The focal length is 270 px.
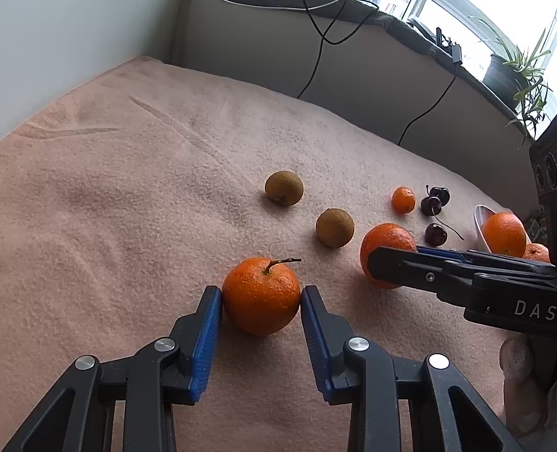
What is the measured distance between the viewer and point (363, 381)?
0.064 m

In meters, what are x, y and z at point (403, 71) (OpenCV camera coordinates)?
(0.246, -0.297, 0.426)

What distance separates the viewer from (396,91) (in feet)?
1.496

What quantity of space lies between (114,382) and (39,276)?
84 mm

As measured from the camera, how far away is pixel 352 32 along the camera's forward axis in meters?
0.375

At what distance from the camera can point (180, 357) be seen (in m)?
0.073

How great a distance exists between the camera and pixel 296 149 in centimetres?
26.4

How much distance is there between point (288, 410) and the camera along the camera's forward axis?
105 mm

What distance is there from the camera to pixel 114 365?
0.220 feet

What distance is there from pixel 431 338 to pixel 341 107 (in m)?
0.453

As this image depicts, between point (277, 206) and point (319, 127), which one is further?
point (319, 127)

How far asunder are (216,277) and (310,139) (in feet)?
0.649

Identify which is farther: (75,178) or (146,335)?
(75,178)

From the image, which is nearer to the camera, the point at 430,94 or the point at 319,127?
the point at 319,127

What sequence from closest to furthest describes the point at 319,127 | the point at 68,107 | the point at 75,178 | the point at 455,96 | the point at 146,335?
the point at 146,335
the point at 75,178
the point at 68,107
the point at 319,127
the point at 455,96

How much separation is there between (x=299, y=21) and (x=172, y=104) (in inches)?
12.14

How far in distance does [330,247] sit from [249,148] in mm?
116

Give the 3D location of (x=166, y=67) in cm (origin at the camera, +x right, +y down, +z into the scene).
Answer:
(-15.1, -21.9, 30.7)

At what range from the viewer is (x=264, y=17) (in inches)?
14.86

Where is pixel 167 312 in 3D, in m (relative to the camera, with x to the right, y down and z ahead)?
(-0.052, 0.042, 0.117)

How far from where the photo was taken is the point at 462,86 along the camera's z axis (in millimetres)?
427

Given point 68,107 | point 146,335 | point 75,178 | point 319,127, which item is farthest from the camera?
point 319,127

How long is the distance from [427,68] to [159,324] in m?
0.587
